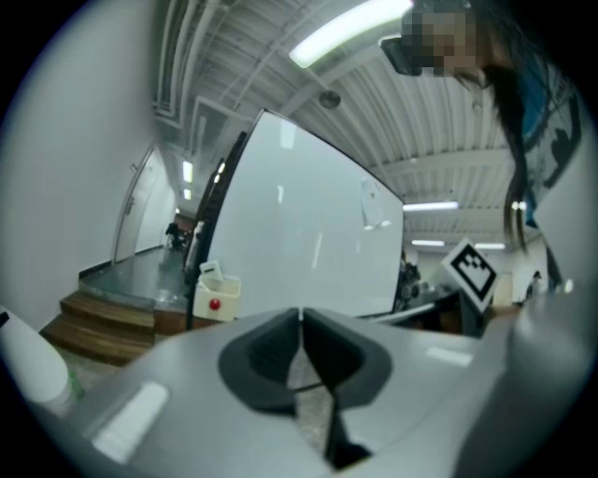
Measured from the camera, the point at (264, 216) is 50 centimeters away.
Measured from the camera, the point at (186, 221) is 428 centimeters away.
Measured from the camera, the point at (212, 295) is 32 centimeters away.
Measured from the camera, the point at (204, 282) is 35 centimeters away.
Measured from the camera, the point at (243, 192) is 47 centimeters away.
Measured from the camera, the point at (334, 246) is 64 centimeters away.
